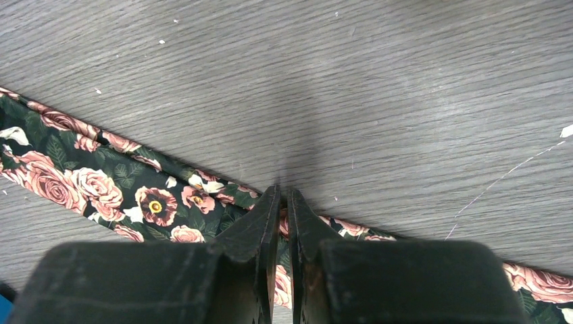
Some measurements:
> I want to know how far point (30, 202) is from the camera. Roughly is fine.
0.18 meters
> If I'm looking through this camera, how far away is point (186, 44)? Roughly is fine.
0.13 meters
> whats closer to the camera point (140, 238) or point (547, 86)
point (547, 86)
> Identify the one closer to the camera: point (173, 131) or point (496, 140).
point (496, 140)
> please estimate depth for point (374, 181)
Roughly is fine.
0.14 meters
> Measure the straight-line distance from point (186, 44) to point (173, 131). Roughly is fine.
0.04 meters
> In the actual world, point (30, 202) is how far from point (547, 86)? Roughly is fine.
0.28 meters
